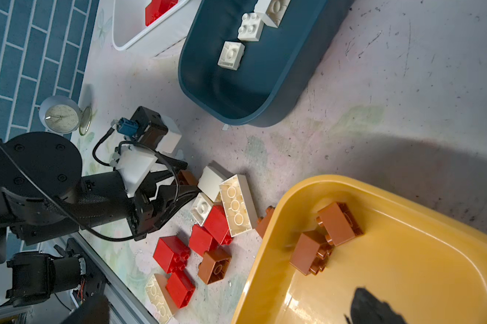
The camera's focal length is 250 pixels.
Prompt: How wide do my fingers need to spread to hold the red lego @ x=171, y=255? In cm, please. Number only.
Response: 5.3

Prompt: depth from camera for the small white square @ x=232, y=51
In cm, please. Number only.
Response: 33.9

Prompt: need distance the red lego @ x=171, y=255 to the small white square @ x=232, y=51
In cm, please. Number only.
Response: 27.7

